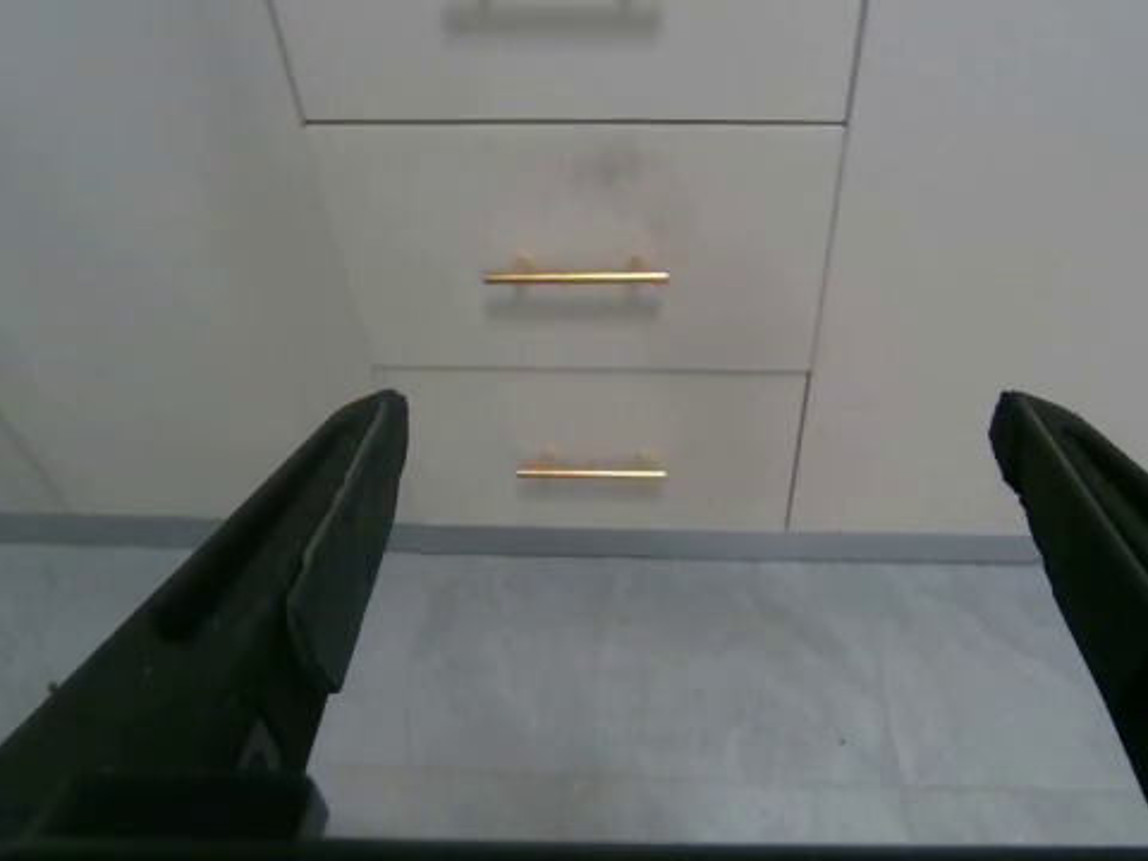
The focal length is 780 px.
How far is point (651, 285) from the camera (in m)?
0.70
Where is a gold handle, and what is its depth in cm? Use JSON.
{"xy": [524, 276], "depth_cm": 68.1}
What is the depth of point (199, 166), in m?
0.62
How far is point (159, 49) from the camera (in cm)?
56.1
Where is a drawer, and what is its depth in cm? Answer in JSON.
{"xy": [393, 58], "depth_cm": 57.0}
